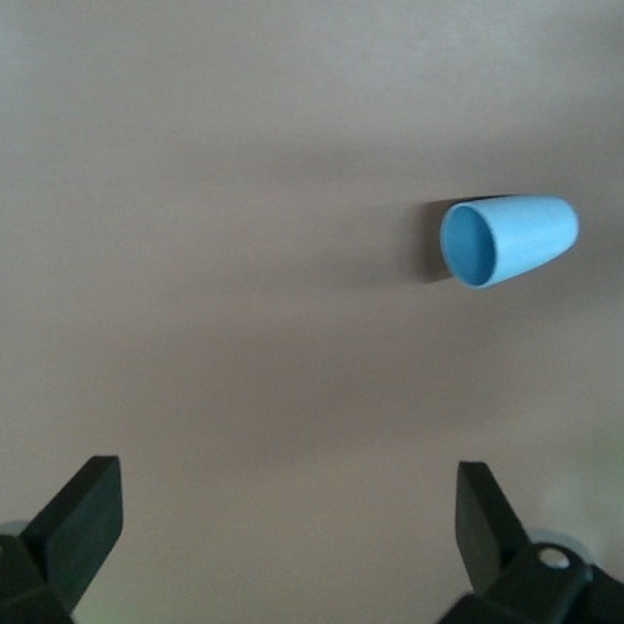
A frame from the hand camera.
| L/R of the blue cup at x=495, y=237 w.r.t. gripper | right |
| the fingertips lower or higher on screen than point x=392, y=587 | higher |
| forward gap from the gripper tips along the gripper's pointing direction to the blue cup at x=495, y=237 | 12 in |
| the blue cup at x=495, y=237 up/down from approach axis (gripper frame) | 3 in up |
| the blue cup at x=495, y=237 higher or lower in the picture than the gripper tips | higher |
